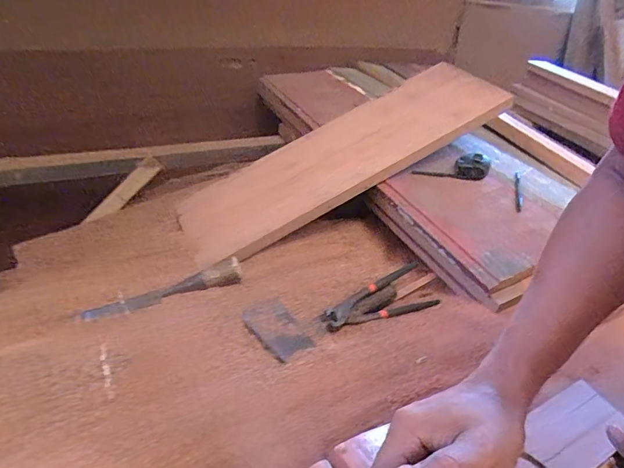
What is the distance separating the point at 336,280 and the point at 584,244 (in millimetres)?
400

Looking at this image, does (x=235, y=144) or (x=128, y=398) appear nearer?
(x=128, y=398)

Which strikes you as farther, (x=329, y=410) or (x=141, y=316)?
(x=141, y=316)

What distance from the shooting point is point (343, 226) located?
0.868 meters

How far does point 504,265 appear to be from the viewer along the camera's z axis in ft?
2.097

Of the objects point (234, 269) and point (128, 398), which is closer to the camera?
point (128, 398)

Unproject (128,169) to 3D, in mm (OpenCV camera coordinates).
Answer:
(-473, -167, 1026)

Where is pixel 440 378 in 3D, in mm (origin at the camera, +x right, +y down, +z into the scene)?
(163, 183, 504)

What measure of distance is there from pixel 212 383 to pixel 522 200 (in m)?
0.648

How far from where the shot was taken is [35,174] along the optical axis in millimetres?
939

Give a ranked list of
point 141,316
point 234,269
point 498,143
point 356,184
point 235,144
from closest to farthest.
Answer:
point 141,316, point 234,269, point 356,184, point 498,143, point 235,144

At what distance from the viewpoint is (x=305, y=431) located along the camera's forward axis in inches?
18.23

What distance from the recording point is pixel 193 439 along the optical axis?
46.0 cm

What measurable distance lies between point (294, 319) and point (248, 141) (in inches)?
28.55

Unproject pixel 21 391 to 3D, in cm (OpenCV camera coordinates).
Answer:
(-35.4, 19.2, 48.6)

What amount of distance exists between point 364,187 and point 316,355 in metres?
0.382

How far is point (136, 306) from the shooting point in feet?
2.046

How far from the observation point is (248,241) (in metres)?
0.747

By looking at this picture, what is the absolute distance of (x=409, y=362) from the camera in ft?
1.719

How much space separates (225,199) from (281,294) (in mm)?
277

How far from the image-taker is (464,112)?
0.835m

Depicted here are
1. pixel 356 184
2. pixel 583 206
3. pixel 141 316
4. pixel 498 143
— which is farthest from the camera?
pixel 498 143

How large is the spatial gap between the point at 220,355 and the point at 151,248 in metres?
0.320
